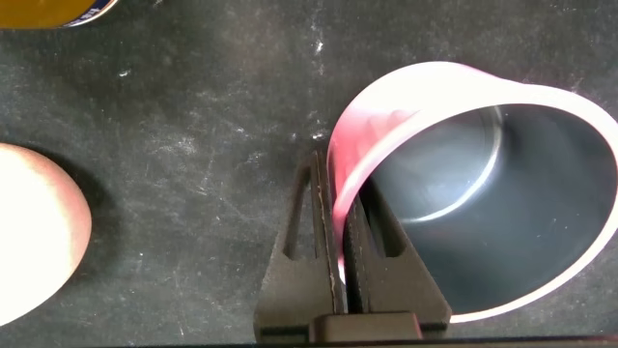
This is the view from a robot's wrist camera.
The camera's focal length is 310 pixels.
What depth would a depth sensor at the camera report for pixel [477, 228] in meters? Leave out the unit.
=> 0.135
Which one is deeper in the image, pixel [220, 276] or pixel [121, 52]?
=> pixel [220, 276]
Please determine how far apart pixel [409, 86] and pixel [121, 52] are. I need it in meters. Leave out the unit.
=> 0.104
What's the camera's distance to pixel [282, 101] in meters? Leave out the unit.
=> 0.126
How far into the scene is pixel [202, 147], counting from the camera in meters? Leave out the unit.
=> 0.128
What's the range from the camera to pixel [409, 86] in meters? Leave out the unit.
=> 0.113
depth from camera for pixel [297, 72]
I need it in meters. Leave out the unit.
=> 0.123
